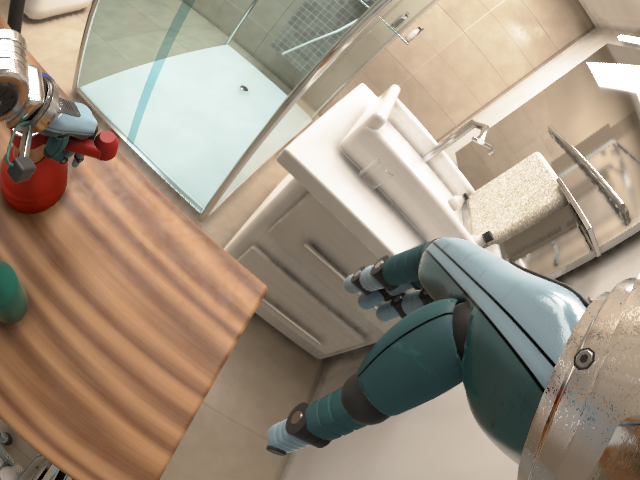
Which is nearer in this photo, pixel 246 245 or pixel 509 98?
pixel 246 245

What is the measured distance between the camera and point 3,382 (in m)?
0.200

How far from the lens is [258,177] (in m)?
1.829

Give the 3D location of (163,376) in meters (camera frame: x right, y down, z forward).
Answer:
(-0.216, 0.189, 0.358)

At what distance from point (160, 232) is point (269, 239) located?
0.586 m

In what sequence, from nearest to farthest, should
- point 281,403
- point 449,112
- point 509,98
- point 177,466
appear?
point 177,466
point 281,403
point 509,98
point 449,112

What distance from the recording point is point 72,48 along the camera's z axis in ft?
4.073

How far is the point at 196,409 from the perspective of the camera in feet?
1.196

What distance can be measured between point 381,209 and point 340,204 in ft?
0.540

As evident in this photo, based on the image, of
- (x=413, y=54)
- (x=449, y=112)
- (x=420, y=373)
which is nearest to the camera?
(x=420, y=373)

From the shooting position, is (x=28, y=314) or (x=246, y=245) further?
(x=246, y=245)

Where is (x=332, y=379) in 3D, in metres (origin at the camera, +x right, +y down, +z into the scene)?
(0.059, 0.659, 1.349)

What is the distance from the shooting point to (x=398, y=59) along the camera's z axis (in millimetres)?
2200

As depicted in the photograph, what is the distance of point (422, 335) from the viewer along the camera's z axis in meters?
0.074

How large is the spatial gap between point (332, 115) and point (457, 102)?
1.883 metres

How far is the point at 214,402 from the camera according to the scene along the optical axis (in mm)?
1056

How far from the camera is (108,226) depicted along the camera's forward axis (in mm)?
398

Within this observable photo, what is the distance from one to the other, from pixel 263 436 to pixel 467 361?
52.80 inches

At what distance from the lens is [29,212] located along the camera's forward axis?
12.07 inches

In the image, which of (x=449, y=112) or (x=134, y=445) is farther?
(x=449, y=112)

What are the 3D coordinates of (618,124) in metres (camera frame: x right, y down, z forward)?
(1.207, -0.467, 0.756)

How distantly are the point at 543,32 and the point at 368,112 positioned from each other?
2163 mm

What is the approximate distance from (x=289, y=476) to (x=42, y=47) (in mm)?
2723
